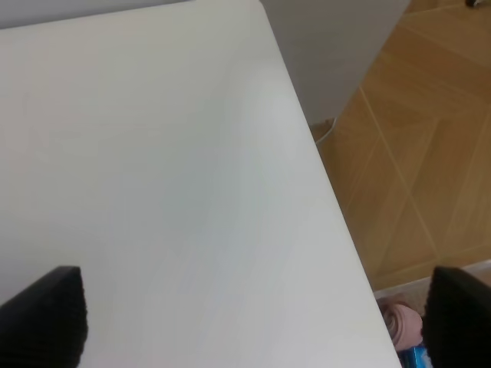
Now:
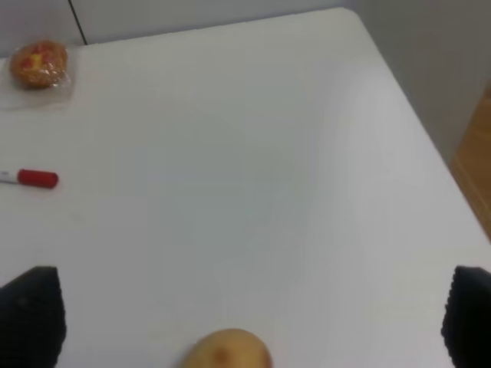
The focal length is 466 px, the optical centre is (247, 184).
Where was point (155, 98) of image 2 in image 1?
[42, 119]
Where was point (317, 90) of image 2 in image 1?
[220, 110]
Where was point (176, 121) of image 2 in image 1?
[70, 152]
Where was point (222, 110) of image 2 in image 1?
[119, 137]
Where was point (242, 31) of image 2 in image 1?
[137, 21]
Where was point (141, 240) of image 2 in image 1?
hidden
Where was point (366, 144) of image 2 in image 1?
[265, 179]
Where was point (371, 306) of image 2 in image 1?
[262, 358]
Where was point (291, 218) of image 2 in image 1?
[193, 270]
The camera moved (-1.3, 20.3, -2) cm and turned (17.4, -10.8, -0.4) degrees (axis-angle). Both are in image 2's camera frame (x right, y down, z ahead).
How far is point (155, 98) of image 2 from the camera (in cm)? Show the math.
Match in image 1: (42, 119)
Lens distortion: small
With the camera's turn undone = (42, 119) rotated by (-17.4, 10.8, 0.4) degrees = (140, 261)
Disparity in y = 261 - 98 = 163 px
Pixels from centre = 261 - 184 = 77 px
Depth = (focal length × move down - pixels from centre × move ahead) / disparity = (466 × 20.3 - 77 × (-2)) / 163 = (9459.8 - (-154)) / 163 = 9613.8 / 163 = 59.0 cm
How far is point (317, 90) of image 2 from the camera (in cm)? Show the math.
Match in image 1: (220, 110)
Lens distortion: small
With the camera's turn undone = (220, 110) rotated by (-17.4, 10.8, 0.4) degrees = (309, 253)
Disparity in y = 253 - 90 = 163 px
Pixels from centre = 253 - 184 = 69 px
Depth = (focal length × move down - pixels from centre × move ahead) / disparity = (466 × 20.3 - 69 × (-2)) / 163 = (9459.8 - (-138)) / 163 = 9597.8 / 163 = 58.9 cm
